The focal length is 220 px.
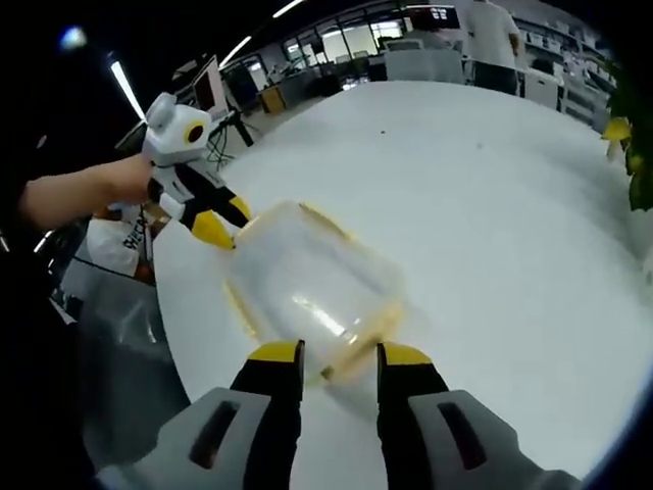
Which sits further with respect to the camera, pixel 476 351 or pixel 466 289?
pixel 466 289

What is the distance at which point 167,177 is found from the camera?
0.575ft

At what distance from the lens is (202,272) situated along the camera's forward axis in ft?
1.103

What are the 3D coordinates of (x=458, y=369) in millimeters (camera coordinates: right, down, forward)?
(107, 104, 142)

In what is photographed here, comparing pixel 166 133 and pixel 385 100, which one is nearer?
pixel 166 133

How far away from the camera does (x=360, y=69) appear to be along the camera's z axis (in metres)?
3.590

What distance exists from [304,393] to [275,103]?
17.262 feet

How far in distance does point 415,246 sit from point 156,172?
305 mm

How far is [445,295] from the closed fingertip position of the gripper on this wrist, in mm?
114

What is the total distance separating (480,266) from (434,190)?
0.133 meters

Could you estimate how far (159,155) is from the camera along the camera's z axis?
0.159 meters

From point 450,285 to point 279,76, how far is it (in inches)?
233.29

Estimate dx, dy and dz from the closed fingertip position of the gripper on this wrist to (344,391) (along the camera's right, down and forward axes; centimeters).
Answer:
(-0.2, 7.3, 3.6)

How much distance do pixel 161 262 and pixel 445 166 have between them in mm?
662

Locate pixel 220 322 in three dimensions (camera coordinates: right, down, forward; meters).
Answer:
(-0.155, 0.101, 0.255)

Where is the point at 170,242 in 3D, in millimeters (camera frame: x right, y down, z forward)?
(-452, -16, 476)

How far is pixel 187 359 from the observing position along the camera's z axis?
0.764 ft

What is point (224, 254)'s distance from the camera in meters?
0.340

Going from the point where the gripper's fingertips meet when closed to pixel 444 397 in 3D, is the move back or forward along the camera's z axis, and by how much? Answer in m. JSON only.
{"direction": "back", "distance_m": 0.077}

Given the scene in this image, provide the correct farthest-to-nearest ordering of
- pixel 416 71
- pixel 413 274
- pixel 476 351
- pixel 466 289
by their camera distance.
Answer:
pixel 416 71 → pixel 413 274 → pixel 466 289 → pixel 476 351

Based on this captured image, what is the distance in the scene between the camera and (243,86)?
405.7 centimetres

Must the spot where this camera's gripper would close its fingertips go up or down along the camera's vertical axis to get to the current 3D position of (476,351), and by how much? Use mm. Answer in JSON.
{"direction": "down", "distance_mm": 36}

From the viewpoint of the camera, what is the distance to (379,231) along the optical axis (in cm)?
26.2

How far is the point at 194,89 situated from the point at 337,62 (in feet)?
15.177

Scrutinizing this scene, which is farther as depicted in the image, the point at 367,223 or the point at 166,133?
the point at 367,223

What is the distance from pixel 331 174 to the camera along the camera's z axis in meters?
0.378

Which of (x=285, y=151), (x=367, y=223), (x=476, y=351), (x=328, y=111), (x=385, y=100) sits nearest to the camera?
(x=476, y=351)
